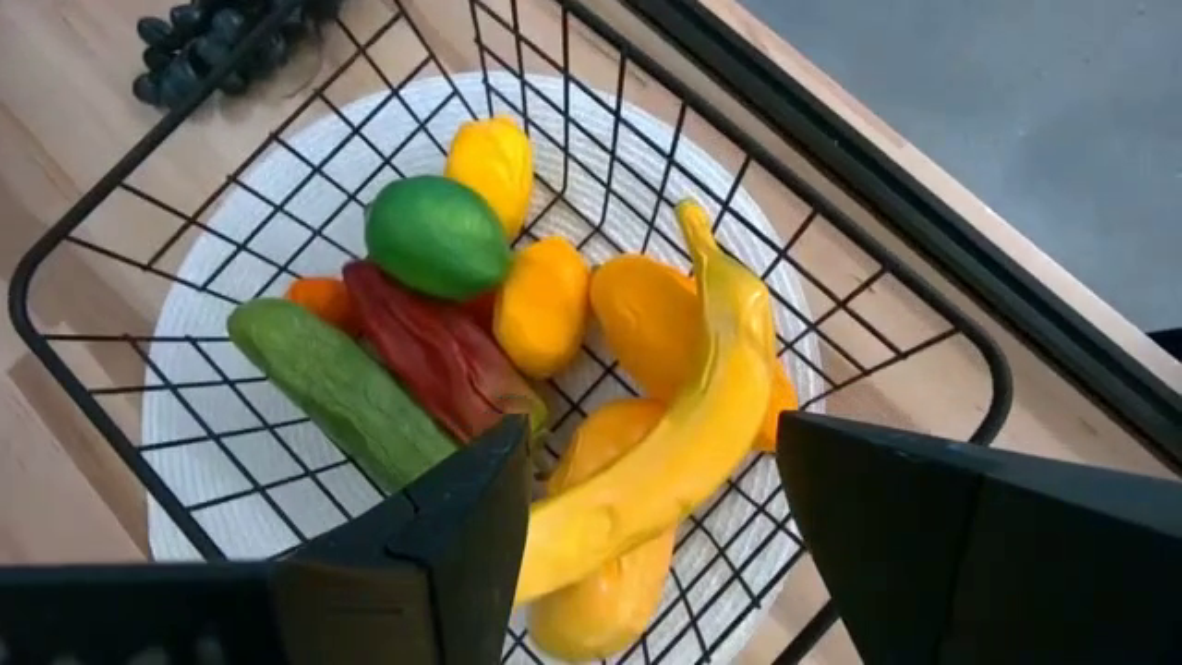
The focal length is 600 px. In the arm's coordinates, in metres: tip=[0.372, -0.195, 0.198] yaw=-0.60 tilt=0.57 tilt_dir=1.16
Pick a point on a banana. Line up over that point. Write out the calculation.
Banana: at (693, 435)
Spot straight below the gripper: (665, 446)
Offset right in the picture ≈ 0.009 m
Offset up in the picture ≈ 0.004 m
Picture right, in the arm's axes = (cos(yaw), sin(yaw)) = (cos(-0.60), sin(-0.60)) = (0.825, -0.565)
Picture up, in the arm's axes = (-sin(yaw), cos(yaw)) = (0.565, 0.825)
Move = offset right × picture right + offset up × picture up = 0.009 × (0.825, -0.565) + 0.004 × (0.565, 0.825) = (0.010, -0.002) m
Goal = tip + move = (0.372, -0.195) + (0.010, -0.002) = (0.382, -0.197) m
Length of the move = √(0.010² + (-0.002)²) = 0.010 m
Lined up before the move (within 0.02 m)? 0.010 < 0.02, so yes
